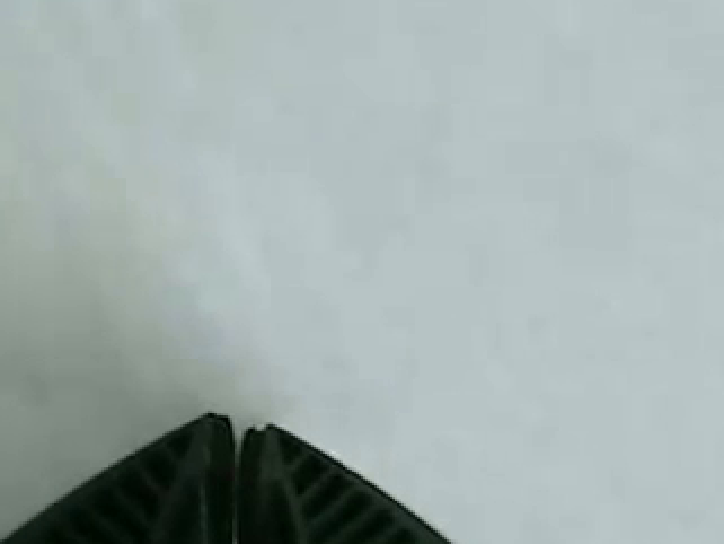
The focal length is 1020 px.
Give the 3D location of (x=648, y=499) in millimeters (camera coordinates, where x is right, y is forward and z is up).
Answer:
(36, 135, -29)

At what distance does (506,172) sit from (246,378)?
0.040m

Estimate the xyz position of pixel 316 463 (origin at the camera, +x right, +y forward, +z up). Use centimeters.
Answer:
(-0.5, 11.6, -2.2)

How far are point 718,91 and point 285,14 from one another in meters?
0.050

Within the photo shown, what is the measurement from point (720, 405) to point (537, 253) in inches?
1.21

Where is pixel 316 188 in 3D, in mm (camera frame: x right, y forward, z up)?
(-5, 120, 10)

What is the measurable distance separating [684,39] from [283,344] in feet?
0.188

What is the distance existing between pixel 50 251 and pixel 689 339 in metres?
0.078

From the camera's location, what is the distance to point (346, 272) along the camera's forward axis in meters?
0.123

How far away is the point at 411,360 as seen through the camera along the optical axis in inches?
5.02

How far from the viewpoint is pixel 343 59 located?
4.61 inches

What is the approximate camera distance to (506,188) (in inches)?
4.86

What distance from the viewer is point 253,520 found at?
0.118m

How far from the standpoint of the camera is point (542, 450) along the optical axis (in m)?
0.132

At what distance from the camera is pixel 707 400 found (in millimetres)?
132

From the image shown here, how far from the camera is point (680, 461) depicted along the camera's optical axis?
0.134 meters

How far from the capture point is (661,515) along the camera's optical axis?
136mm
